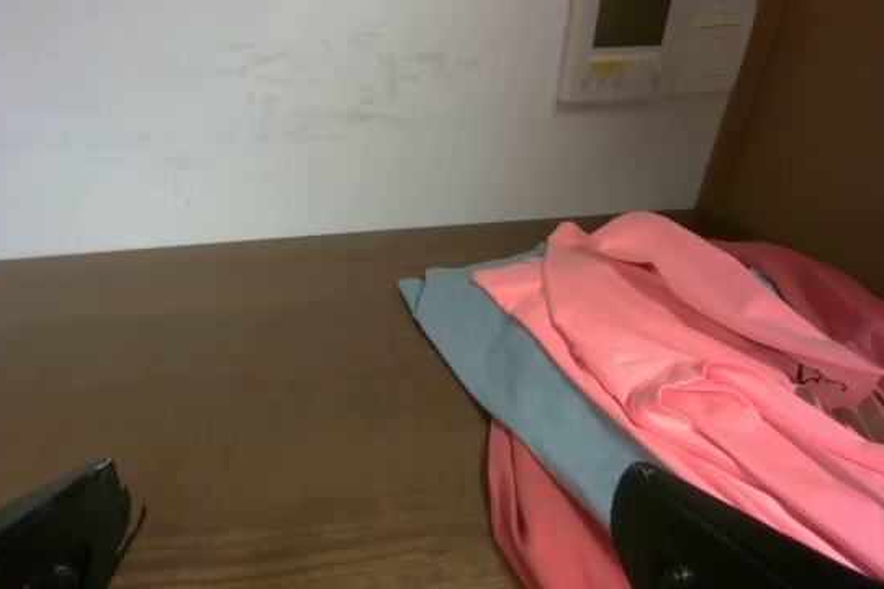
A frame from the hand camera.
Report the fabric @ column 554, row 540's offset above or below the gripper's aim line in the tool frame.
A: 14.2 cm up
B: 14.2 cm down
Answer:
B
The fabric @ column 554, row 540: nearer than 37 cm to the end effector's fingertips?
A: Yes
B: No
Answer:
A
